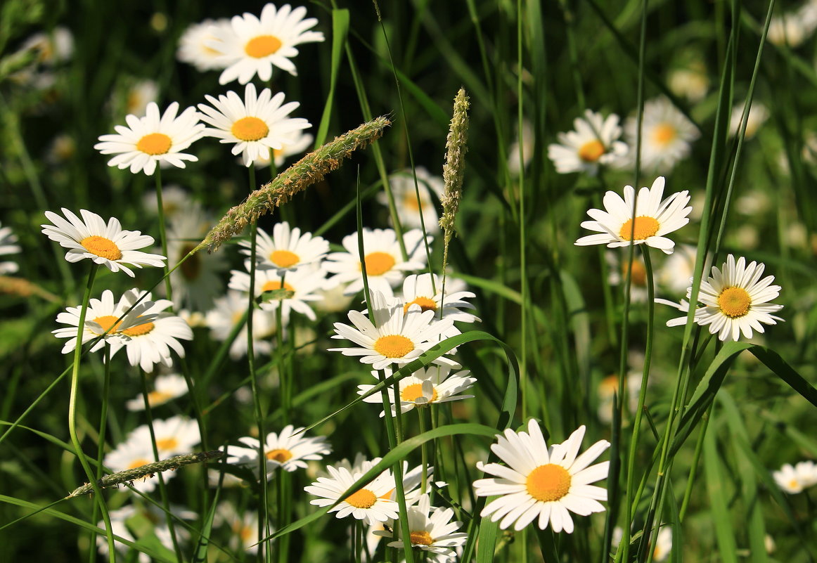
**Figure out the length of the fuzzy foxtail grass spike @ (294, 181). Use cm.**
About 7.6cm.

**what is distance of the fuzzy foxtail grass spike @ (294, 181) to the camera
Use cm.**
About 39.9cm.

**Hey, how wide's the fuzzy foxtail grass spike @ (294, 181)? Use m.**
About 0.008m.

